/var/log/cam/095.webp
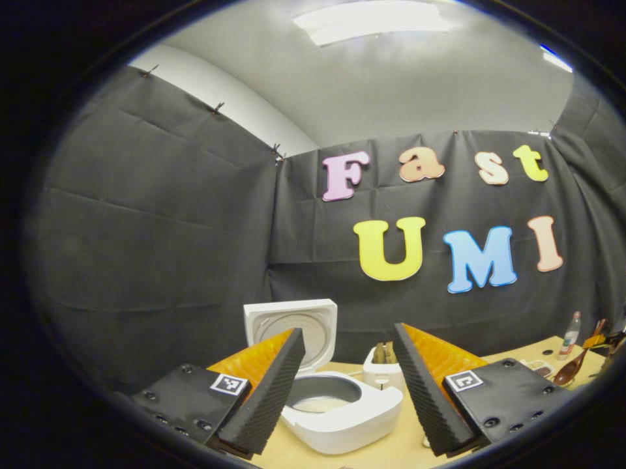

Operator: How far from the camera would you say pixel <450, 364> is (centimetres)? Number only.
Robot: 6.7
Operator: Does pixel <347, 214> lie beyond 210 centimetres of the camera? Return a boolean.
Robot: false
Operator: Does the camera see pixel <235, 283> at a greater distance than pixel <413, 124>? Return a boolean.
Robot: false
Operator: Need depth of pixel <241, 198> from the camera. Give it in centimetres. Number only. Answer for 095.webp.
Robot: 116.7
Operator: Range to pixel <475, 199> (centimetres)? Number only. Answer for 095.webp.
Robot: 78.0
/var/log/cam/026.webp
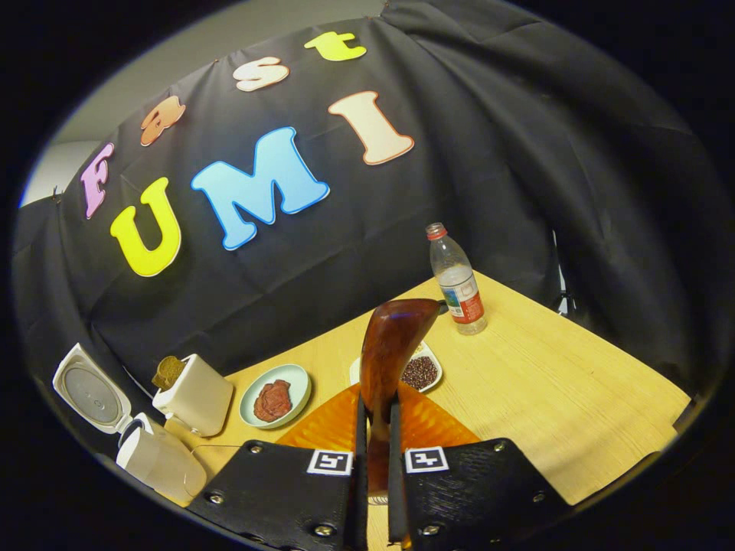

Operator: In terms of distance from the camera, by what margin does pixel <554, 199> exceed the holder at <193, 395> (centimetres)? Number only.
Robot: 7.6
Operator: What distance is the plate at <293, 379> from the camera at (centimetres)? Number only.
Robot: 48.6
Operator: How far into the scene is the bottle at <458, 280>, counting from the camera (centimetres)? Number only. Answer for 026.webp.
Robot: 34.8
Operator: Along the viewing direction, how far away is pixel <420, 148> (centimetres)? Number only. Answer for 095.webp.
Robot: 100.6
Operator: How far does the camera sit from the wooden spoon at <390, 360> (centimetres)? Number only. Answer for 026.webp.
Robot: 9.5
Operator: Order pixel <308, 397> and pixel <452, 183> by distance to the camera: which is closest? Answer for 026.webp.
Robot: pixel <308, 397>
